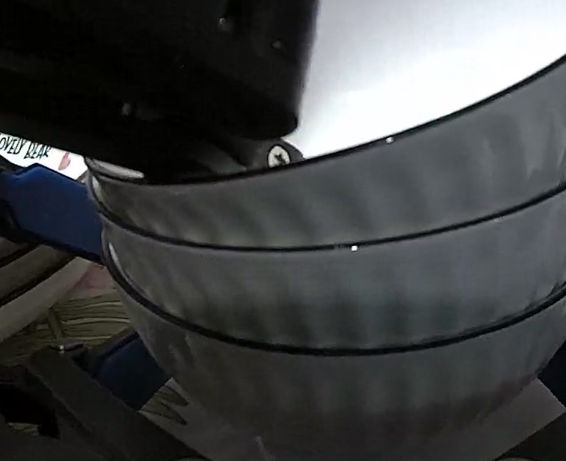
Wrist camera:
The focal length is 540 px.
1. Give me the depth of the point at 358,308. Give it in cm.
About 7.1 cm.
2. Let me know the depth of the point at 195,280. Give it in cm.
About 7.6 cm.
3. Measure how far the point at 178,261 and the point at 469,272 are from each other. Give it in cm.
About 3.9 cm.
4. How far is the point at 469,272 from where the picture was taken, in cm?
About 6.6 cm.
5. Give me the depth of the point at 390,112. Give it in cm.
About 13.0 cm.
